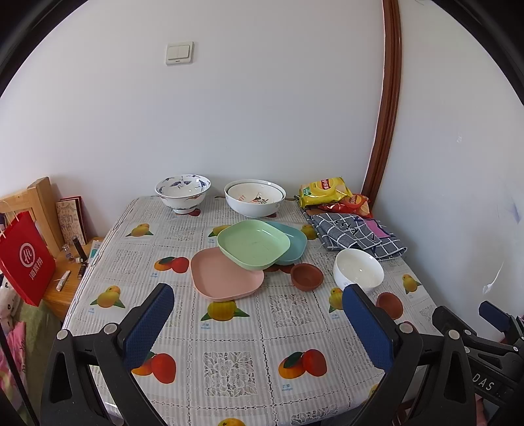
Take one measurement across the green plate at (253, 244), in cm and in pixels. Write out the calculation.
Physical size ≈ 13.3 cm
Opposite edges: (230, 226), (276, 259)
Size in the image = sqrt((276 - 230)^2 + (259 - 226)^2) = 57 px
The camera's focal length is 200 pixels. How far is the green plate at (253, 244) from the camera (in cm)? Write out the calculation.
Depth = focal length * physical size / size in the image = 200 * 13.3 / 57 = 46.7 cm
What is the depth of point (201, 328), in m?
0.309
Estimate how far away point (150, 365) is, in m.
0.231
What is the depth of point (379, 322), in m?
0.070
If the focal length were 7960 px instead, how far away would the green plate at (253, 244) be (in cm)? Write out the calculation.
Depth = focal length * physical size / size in the image = 7960 * 13.3 / 57 = 1857.3 cm
